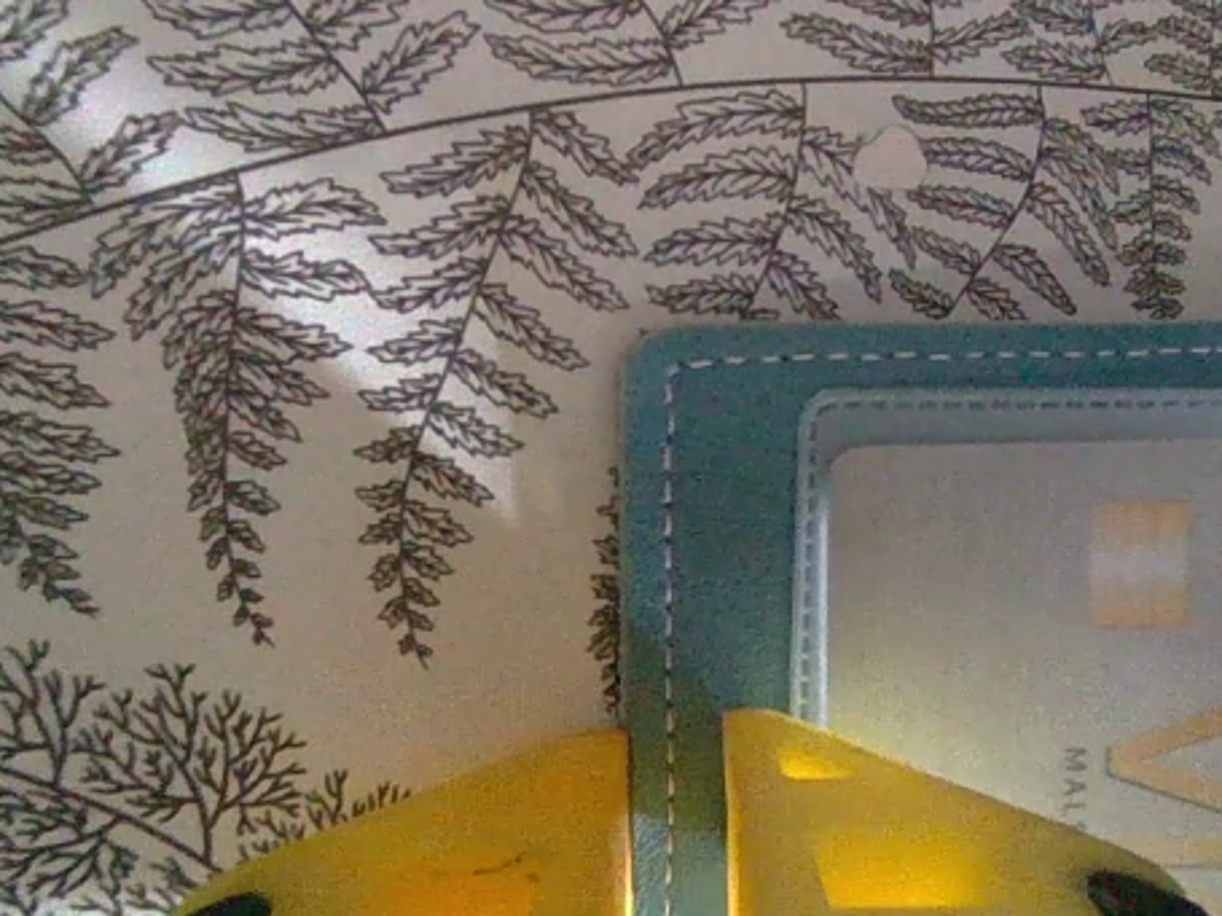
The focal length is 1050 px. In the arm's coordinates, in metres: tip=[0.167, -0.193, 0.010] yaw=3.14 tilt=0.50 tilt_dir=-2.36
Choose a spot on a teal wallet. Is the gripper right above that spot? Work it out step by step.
Teal wallet: pixel (688, 546)
Spot straight below the gripper: (676, 768)
Offset right in the picture ~ 0.001 m
Offset up in the picture ~ 0.020 m
Picture right, in the arm's axes = (cos(yaw), sin(yaw)) = (cos(3.14), sin(3.14)) = (-1.000, 0.002)
Picture up, in the arm's axes = (-sin(yaw), cos(yaw)) = (-0.002, -1.000)
Move = offset right * picture right + offset up * picture up = 0.001 * (-1.000, 0.002) + 0.020 * (-0.002, -1.000) = (-0.001, -0.020) m
Goal = tip + move = (0.167, -0.193) + (-0.001, -0.020) = (0.166, -0.213) m
Distance to move = sqrt((-0.001)**2 + (-0.020)**2) = 0.02002 m
Lined up (within 0.02 m)? 0.02002 >= 0.02, so no
